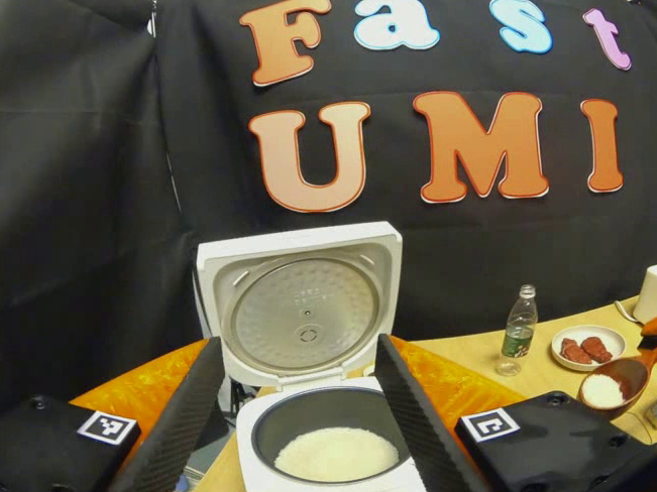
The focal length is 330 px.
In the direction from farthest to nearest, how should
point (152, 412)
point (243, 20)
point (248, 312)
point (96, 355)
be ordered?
point (243, 20) > point (96, 355) > point (248, 312) > point (152, 412)

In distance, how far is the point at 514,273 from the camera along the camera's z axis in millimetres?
779

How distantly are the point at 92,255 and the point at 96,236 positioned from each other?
0.05 meters

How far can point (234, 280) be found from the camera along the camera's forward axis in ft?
1.19

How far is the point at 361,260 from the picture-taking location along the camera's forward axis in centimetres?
39.2

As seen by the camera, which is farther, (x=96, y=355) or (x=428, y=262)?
(x=428, y=262)

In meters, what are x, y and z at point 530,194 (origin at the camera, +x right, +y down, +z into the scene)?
(0.537, -0.136, 0.722)

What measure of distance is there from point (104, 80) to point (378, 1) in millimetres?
822

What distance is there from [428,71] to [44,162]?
94.4 centimetres

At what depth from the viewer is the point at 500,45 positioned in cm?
63.2

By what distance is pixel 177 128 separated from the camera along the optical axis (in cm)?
86.8

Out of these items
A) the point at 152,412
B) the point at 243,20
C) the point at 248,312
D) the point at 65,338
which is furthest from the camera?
the point at 243,20

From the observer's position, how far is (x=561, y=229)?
71.0cm

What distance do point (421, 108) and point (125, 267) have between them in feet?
2.91

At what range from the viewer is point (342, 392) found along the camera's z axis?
436 mm

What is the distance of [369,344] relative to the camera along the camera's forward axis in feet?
1.52

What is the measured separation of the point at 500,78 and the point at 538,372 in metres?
0.83

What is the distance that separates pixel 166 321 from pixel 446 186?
0.89m

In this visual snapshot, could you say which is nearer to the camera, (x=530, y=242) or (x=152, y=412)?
(x=152, y=412)

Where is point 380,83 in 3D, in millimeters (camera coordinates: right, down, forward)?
(149, -477, 737)

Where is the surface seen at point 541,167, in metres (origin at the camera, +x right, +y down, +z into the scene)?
(0.572, -0.211, 0.697)

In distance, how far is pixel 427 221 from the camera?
0.81 m

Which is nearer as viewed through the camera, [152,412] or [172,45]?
[152,412]
